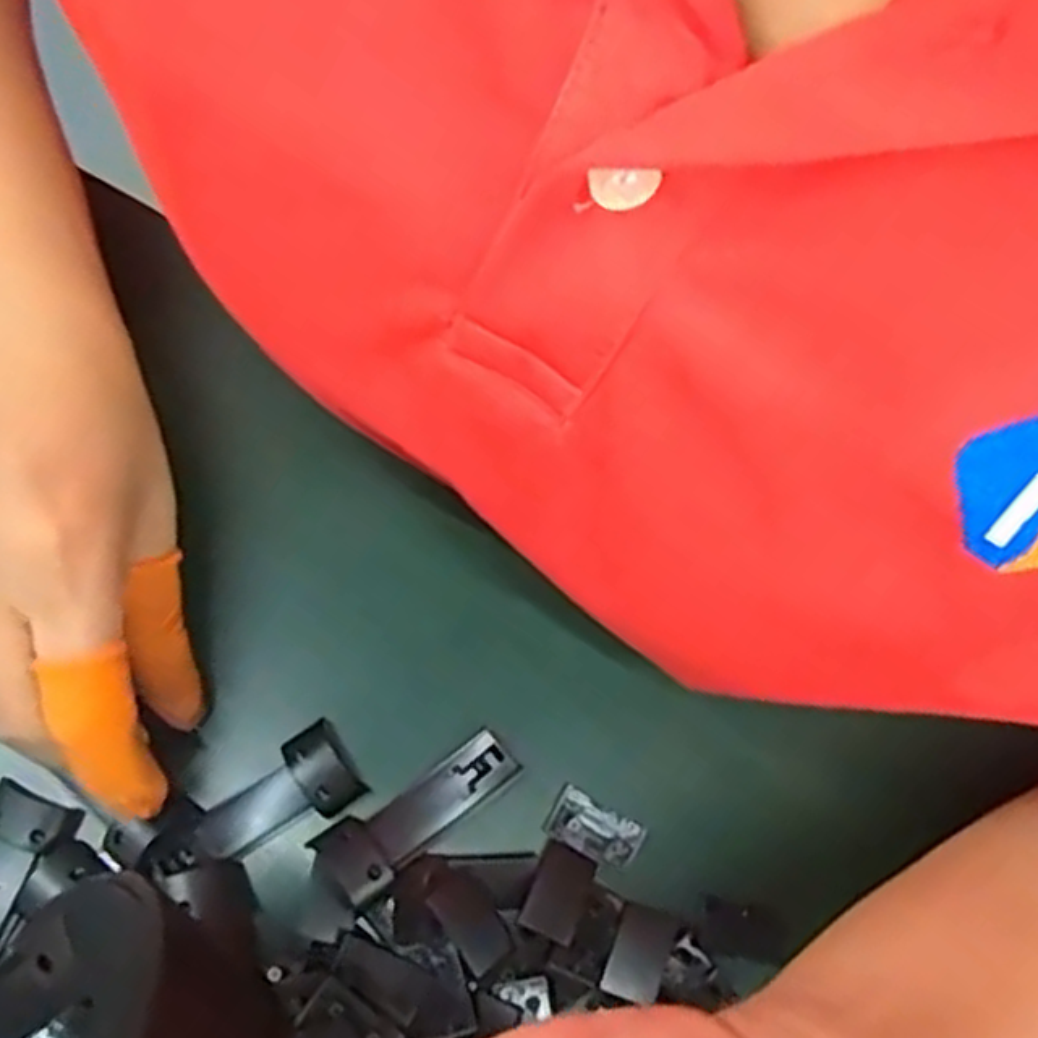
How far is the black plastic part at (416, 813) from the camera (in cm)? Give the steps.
Opposite edges: (320, 889), (503, 747)
Real span ≈ 6.5 cm
Span in the image = √((503 − 320)² + (889 − 747)²) = 232 px
Focal length ≈ 1100 px
Distance = focal length × real span ÷ span in the image = 1100 × 6.5 ÷ 232 = 30.8 cm
